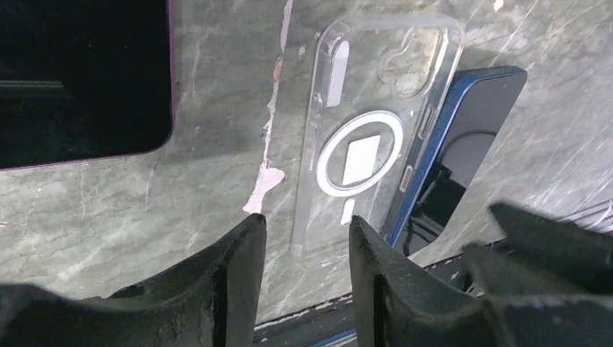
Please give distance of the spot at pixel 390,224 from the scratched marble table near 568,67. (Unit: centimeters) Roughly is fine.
Approx. 17 centimeters.

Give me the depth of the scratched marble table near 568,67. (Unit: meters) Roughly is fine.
Approx. 0.26 meters.

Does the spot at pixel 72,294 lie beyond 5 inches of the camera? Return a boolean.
True

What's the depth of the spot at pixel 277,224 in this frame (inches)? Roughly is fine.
Approx. 8 inches.

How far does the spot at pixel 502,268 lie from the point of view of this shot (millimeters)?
Approx. 210 millimeters.

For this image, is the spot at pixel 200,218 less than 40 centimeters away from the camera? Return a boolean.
True

